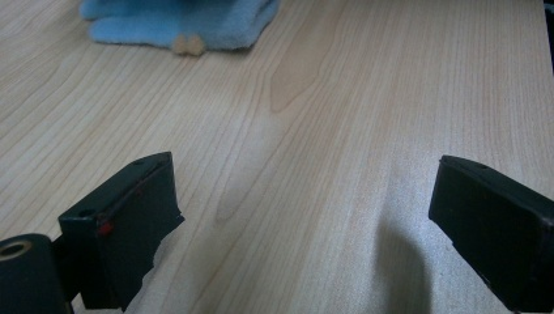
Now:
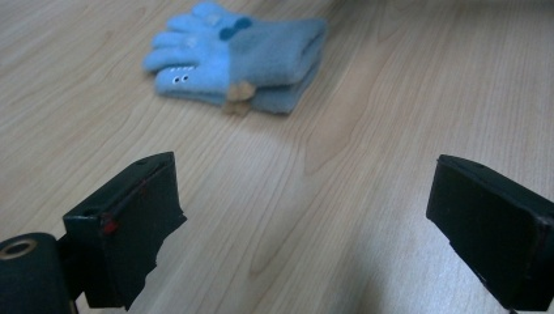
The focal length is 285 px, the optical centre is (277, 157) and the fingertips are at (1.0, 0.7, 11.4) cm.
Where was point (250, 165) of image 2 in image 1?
[208, 108]
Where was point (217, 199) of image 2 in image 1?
[172, 146]
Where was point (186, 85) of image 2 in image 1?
[128, 36]
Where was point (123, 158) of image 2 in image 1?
[51, 113]
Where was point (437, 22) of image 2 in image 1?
out of view
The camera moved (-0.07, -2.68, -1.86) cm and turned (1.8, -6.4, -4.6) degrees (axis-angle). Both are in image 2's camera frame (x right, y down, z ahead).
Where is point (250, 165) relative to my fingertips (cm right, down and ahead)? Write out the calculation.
Same point in image 1: (208, 108)
Lens distortion: small
With the camera's turn undone = (208, 108) rotated by (-1.8, 6.4, 4.6) degrees = (245, 114)
Shift in y = 114 - 165 = -51 px
Pixels from centre = 114 - 157 = -43 px
Depth = (focal length * move down - pixels from centre * move ahead) / shift = (285 * (-2.68) - (-43) * (-1.86)) / (-51) = (-763.8 - 79.98) / (-51) = -843.78 / (-51) = 16.5 cm
Right of the camera = (x - centre x) * depth / focal length = (250 - 277) * 16.5 / 285 = -1.6 cm
Down from the camera = (y - centre y) * depth / focal length = (165 - 157) * 16.5 / 285 = 0.5 cm
From the fingertips = (right, down, depth) - fingertips = (-1.6, 0.5, 16.5) - (1.0, 0.7, 11.4) = (-2.6, -0.2, 5.1) cm
Would closing now pinch that exact spot? no
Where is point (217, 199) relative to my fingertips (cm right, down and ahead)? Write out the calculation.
Same point in image 1: (172, 146)
Lens distortion: small
With the camera's turn undone = (172, 146) rotated by (-1.8, 6.4, 4.6) degrees = (208, 148)
Shift in y = 148 - 199 = -51 px
Pixels from centre = 148 - 157 = -9 px
Depth = (focal length * move down - pixels from centre * move ahead) / shift = (285 * (-2.68) - (-9) * (-1.86)) / (-51) = (-763.8 - 16.74) / (-51) = -780.54 / (-51) = 15.3 cm
Right of the camera = (x - centre x) * depth / focal length = (217 - 277) * 15.3 / 285 = -3.2 cm
Down from the camera = (y - centre y) * depth / focal length = (199 - 157) * 15.3 / 285 = 2.3 cm
From the fingertips = (right, down, depth) - fingertips = (-3.2, 2.3, 15.3) - (1.0, 0.7, 11.4) = (-4.2, 1.6, 3.9) cm
Would closing now pinch that exact spot? no
